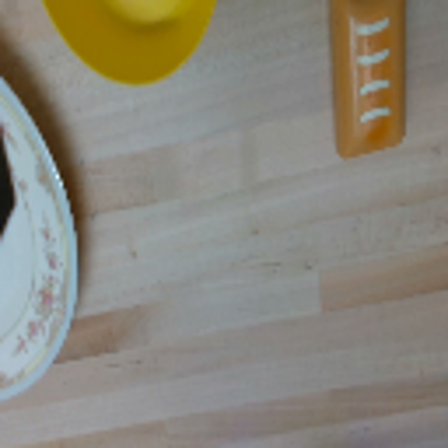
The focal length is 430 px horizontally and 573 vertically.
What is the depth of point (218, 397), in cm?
44.6
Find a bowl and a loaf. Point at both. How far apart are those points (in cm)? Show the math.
Bowl: at (131, 36), depth ≈ 31.2 cm
Loaf: at (369, 75), depth ≈ 29.9 cm
Difference across the image ≈ 16.8 cm
Depth difference = 31.2 - 29.9 = 1.3 cm
Distance = sqrt(difference across the image^2 + depth difference^2) = sqrt(16.8^2 + 1.3^2) = 16.9 cm
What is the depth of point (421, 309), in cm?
40.4
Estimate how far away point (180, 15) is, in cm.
30.7
